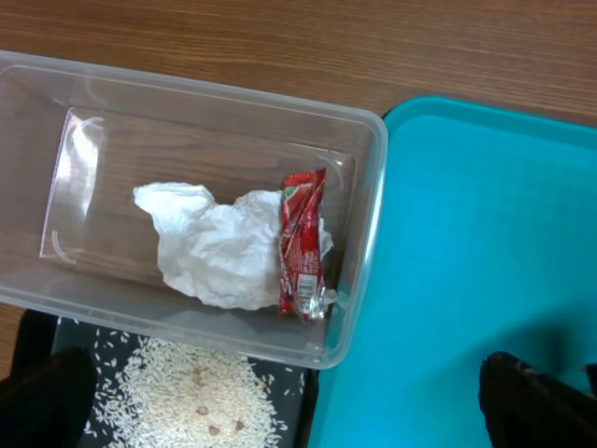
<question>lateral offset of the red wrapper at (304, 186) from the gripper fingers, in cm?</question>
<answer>1.2cm right.</answer>
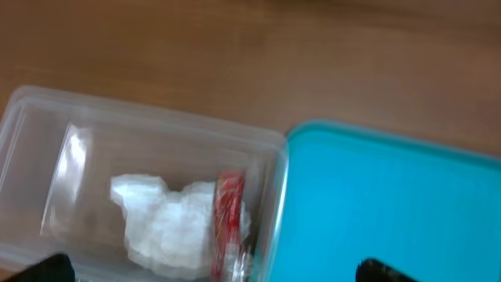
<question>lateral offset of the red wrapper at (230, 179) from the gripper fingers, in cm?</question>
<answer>1.8cm right.</answer>
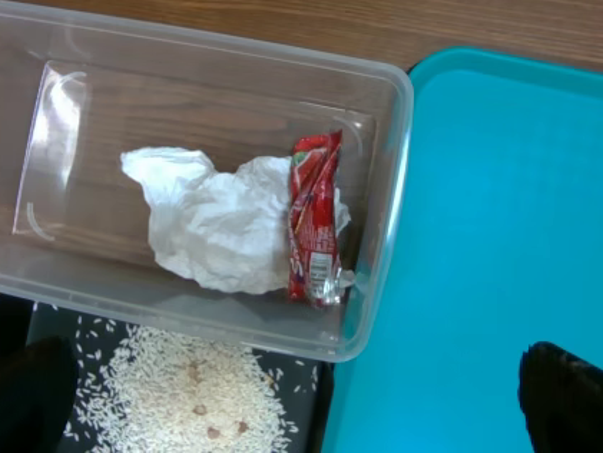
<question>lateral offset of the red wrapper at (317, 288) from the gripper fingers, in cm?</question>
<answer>1.2cm right.</answer>
